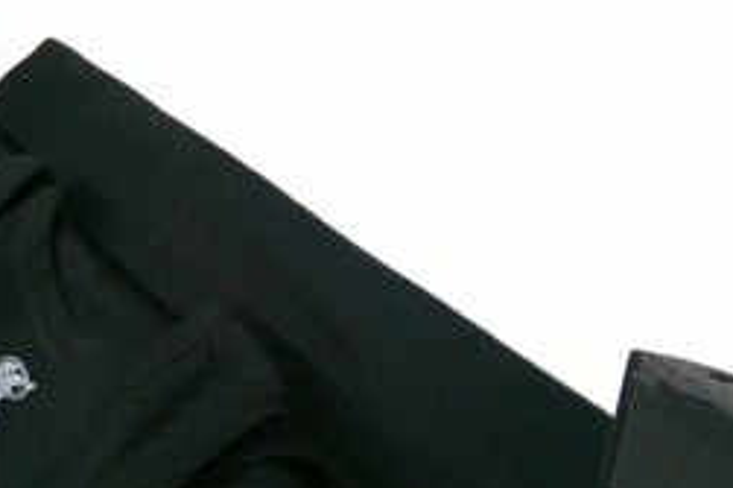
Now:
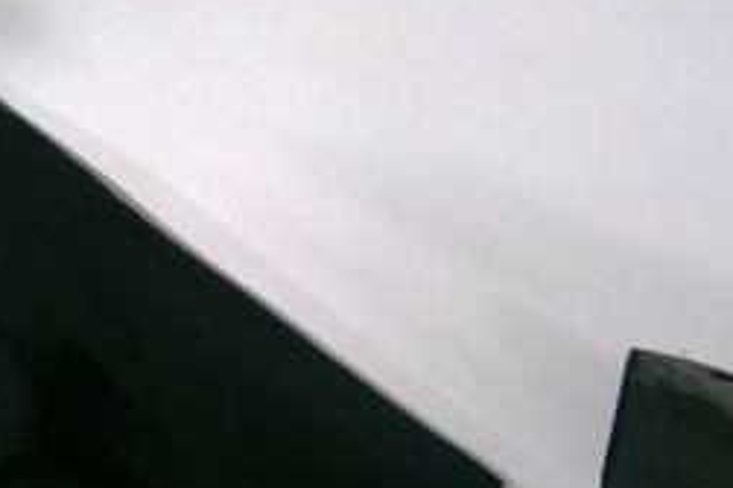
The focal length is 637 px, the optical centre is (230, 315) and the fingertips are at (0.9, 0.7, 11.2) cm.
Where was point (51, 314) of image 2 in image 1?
[242, 304]
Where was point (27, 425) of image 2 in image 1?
[279, 391]
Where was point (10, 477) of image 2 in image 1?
[257, 437]
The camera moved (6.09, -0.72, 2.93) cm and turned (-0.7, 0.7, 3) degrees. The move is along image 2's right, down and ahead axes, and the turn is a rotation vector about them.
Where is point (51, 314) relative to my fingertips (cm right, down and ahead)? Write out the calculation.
In image 1: (242, 304)
Lens distortion: small
Without the rotation = (242, 304) rotated by (0.7, -0.7, -3) degrees = (233, 296)
Parallax in x = 233 - 51 = 182 px
Pixels from centre = 233 - 230 = 3 px
Depth = (focal length * move right - pixels from centre * move ahead) / parallax = (637 * 6.09 - 3 * 2.93) / 182 = (3879.33 - 8.79) / 182 = 3870.54 / 182 = 21.3 cm
Right of the camera = (x - centre x) * depth / focal length = (51 - 230) * 21.3 / 637 = -6.0 cm
Down from the camera = (y - centre y) * depth / focal length = (314 - 315) * 21.3 / 637 = 0.0 cm
Offset = (right, down, depth) - fingertips = (-6.0, 0.0, 21.3) - (0.9, 0.7, 11.2) = (-6.9, -0.7, 10.1) cm
Between the fingers? no
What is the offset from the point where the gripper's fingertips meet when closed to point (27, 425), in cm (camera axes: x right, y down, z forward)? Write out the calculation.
In image 1: (279, 391)
Lens distortion: small
Without the rotation = (279, 391) rotated by (0.7, -0.7, -3) degrees = (275, 381)
Parallax in x = 275 - 27 = 248 px
Pixels from centre = 275 - 230 = 45 px
Depth = (focal length * move right - pixels from centre * move ahead) / parallax = (637 * 6.09 - 45 * 2.93) / 248 = (3879.33 - 131.85) / 248 = 3747.48 / 248 = 15.1 cm
Right of the camera = (x - centre x) * depth / focal length = (27 - 230) * 15.1 / 637 = -4.8 cm
Down from the camera = (y - centre y) * depth / focal length = (425 - 315) * 15.1 / 637 = 2.6 cm
Offset = (right, down, depth) - fingertips = (-4.8, 2.6, 15.1) - (0.9, 0.7, 11.2) = (-5.7, 1.9, 3.9) cm
Between the fingers? no
